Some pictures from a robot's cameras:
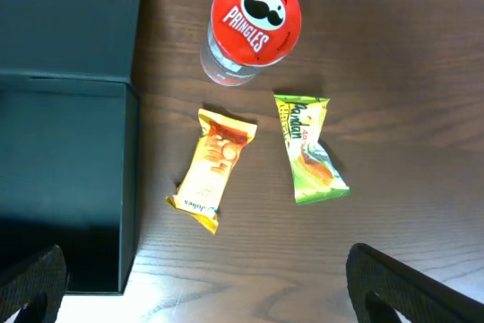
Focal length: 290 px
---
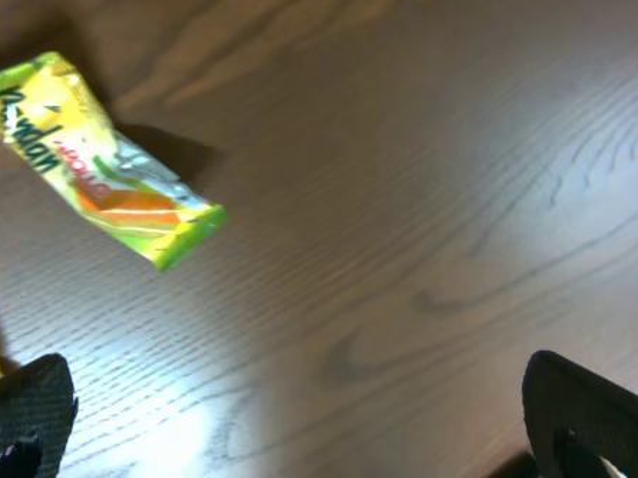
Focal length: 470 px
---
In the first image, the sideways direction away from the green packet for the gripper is left.
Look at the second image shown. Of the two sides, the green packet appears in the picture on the left.
